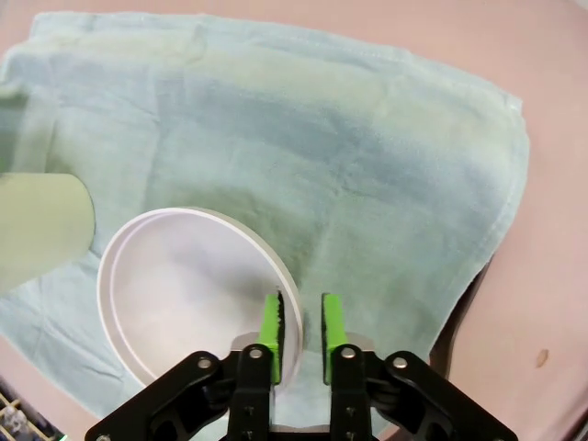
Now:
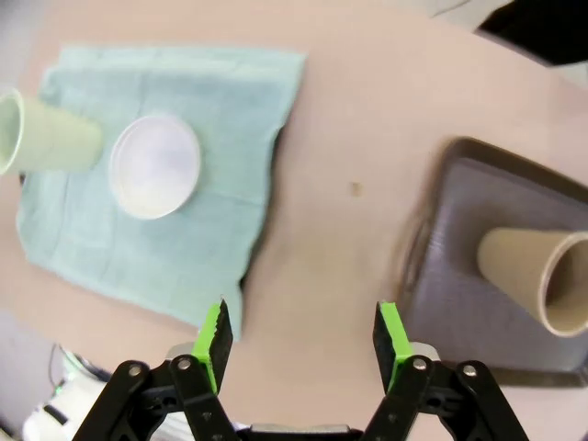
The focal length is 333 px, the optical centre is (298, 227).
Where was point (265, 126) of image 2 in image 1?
[446, 258]
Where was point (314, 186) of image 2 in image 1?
[488, 354]
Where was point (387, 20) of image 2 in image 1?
out of view
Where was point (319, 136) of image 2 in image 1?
[521, 274]
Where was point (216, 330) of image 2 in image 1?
on the gripper
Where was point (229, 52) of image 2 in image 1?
[368, 54]
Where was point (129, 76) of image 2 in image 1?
[136, 77]
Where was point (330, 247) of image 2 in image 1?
hidden
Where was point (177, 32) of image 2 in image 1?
out of view
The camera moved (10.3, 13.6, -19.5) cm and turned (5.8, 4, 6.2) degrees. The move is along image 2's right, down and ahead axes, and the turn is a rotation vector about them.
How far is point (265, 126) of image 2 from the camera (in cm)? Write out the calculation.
Match in image 1: (446, 258)
Lens distortion: too large to triangulate
Estimated depth ~ 35.7 cm
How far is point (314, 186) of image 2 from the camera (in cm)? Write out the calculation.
Match in image 1: (488, 354)
Lens distortion: too large to triangulate
Estimated depth ~ 37.9 cm
